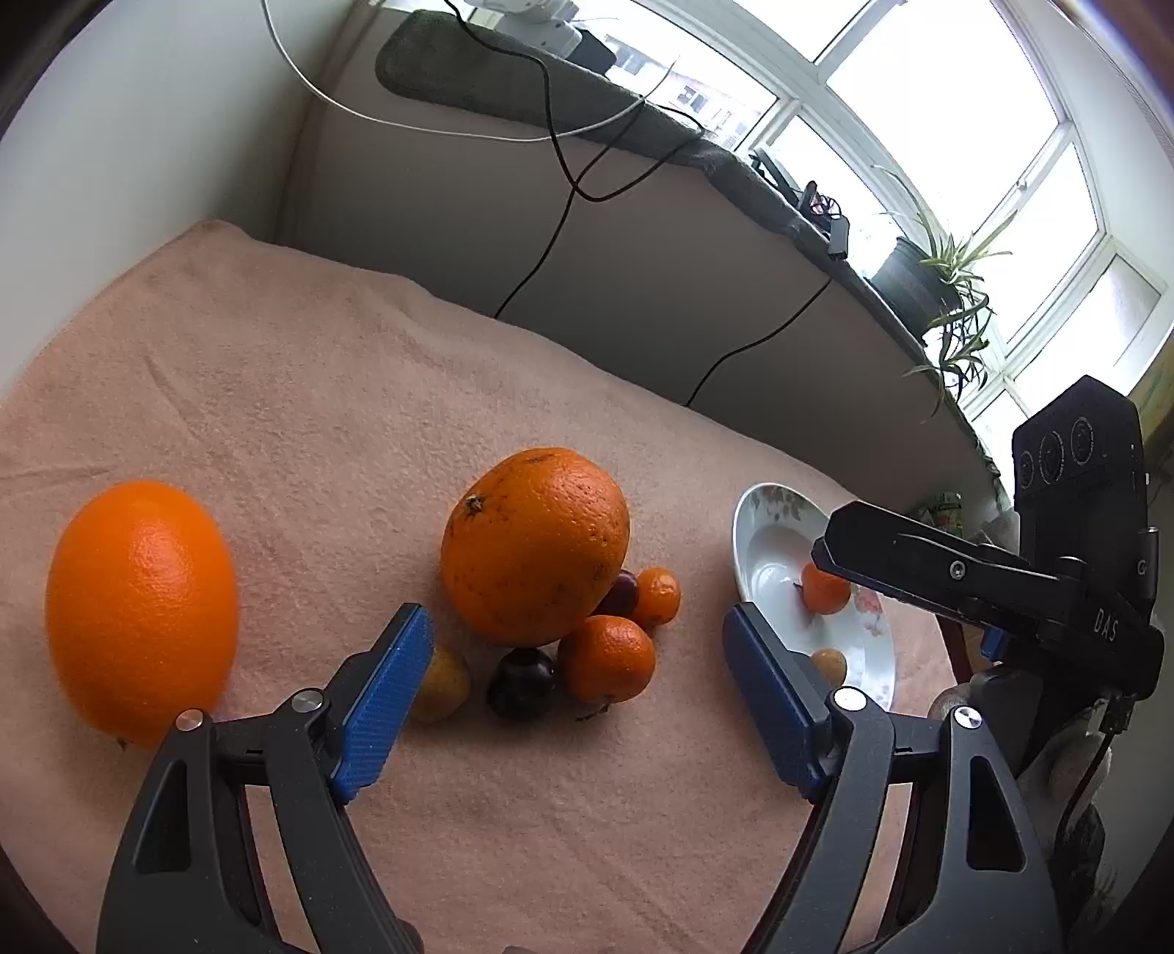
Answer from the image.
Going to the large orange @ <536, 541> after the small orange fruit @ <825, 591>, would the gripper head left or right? Left
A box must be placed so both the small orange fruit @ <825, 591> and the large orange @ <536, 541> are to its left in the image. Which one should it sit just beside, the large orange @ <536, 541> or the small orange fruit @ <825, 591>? The small orange fruit
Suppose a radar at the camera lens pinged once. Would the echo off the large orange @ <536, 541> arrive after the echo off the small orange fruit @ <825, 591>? No
